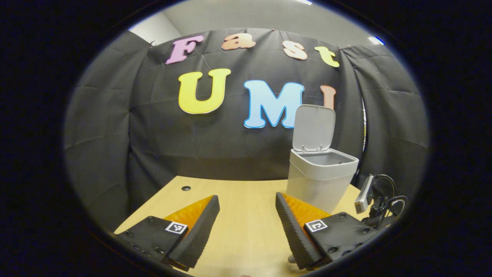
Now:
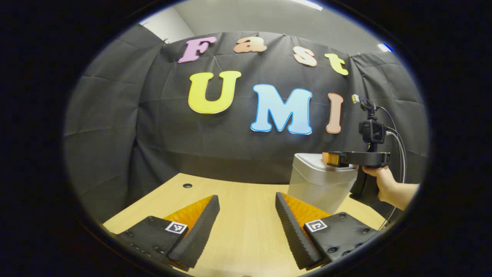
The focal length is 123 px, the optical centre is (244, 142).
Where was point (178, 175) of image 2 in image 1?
[176, 178]
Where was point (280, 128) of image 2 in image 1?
[274, 123]
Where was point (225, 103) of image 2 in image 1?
[217, 102]
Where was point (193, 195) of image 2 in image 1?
[192, 197]
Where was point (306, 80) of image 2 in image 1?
[298, 74]
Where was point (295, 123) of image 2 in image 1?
[288, 117]
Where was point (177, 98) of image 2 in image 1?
[167, 100]
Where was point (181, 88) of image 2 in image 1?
[171, 90]
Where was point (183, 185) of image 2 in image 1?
[182, 188]
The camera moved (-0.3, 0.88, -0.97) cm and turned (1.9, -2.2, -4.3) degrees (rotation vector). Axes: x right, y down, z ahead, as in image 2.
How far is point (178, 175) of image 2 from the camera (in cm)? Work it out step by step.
In image 1: (176, 178)
Lens distortion: too large to triangulate
Depth ≈ 72.5 cm
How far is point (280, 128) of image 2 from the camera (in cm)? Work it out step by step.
In image 1: (274, 123)
Lens distortion: small
Corrected for the turn = (274, 123) rotated by (-1.9, 2.2, 4.3) degrees = (280, 129)
Disparity in y = 129 - 128 = 1 px, too small to triangulate
Depth ≈ 67.7 cm
